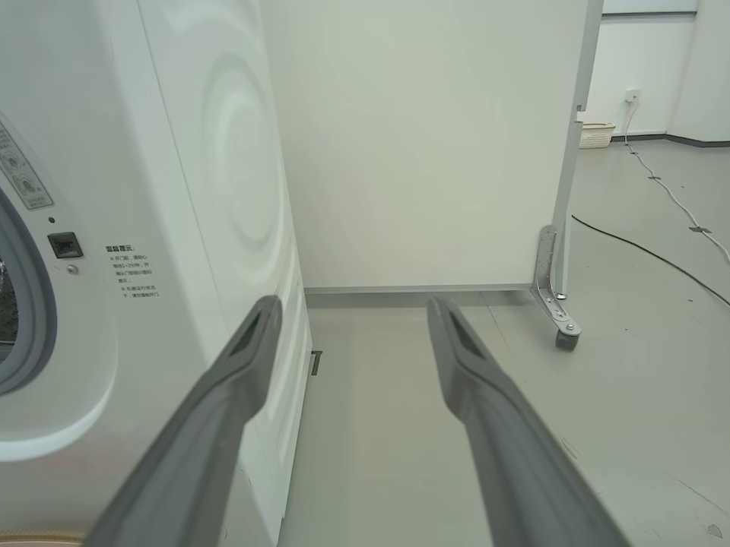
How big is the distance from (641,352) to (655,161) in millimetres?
1757

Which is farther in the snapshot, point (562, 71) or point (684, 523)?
point (562, 71)

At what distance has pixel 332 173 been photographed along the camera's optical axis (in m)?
0.759

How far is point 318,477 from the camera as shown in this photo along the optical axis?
0.553 meters

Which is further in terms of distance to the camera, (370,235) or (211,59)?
(370,235)

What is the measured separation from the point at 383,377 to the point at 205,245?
0.518 metres

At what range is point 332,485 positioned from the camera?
1.777ft

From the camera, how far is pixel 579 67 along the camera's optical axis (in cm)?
66.8

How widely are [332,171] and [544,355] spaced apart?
22.23 inches

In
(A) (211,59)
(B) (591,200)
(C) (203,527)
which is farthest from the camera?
(B) (591,200)

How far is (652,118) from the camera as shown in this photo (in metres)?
2.499

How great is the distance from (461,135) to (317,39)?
312 mm

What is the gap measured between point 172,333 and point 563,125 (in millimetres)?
748

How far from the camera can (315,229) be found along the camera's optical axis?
82.3cm

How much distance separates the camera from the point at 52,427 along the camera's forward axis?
347mm

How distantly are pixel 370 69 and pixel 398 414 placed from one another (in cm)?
60.8

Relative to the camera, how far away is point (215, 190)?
0.320 meters

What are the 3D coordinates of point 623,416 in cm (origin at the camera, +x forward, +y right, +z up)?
(63.4, 42.2, -23.4)

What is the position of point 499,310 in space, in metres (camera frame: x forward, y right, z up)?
(0.921, 0.317, -0.088)

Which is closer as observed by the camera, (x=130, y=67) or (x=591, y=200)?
(x=130, y=67)

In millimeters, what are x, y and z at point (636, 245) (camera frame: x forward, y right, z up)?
(1195, 828, 85)

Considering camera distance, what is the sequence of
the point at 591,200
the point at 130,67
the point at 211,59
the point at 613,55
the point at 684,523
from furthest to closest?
the point at 613,55
the point at 591,200
the point at 684,523
the point at 211,59
the point at 130,67

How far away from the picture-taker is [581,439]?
0.600 meters
